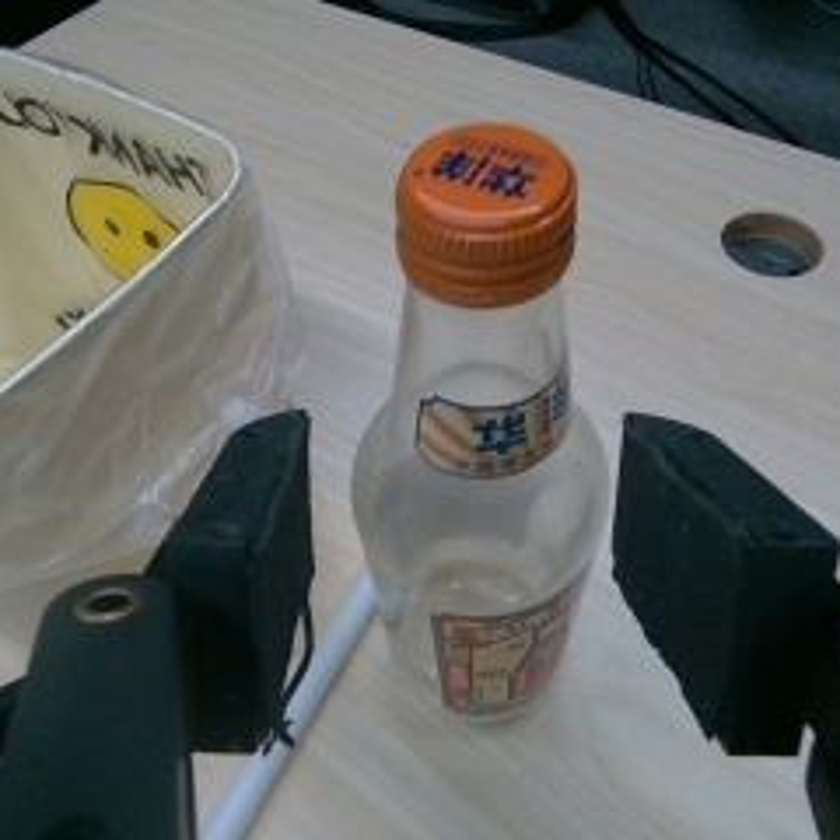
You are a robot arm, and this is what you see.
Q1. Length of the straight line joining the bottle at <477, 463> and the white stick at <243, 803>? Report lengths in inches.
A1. 6.8 in

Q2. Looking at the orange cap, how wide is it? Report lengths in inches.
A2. 1.0 in

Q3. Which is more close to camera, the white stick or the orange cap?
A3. the orange cap

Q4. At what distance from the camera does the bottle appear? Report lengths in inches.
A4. 5.7 in

